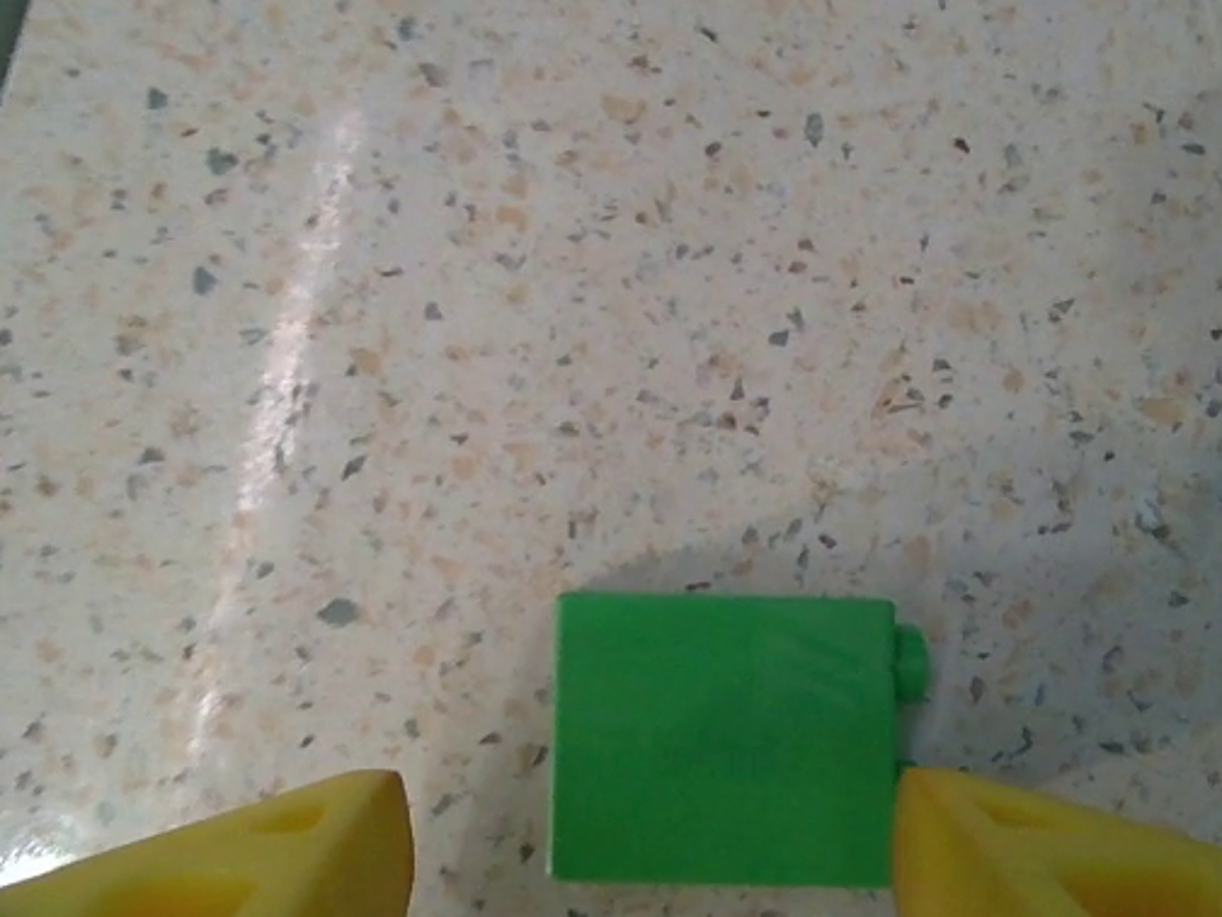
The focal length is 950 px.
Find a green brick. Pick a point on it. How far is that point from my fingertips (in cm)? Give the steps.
Where the fingertips would meet: pixel (650, 818), depth ≈ 9.3 cm
Green brick: pixel (723, 733), depth ≈ 10.3 cm
Forward = object depth - fingertip depth = 10.3 - 9.3 = 1.0 cm
Right of the fingertips ≈ 0.8 cm
Down from the fingertips ≈ -0.5 cm
Distance = sqrt(forward^2 + right^2 + down^2) = sqrt(1.0^2 + 0.8^2 + (-0.5)^2) = 1.4 cm
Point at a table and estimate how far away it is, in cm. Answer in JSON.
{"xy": [587, 166], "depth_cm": 12.6}
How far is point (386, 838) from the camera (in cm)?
8.6
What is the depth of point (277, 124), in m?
0.126
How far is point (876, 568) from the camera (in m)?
0.120
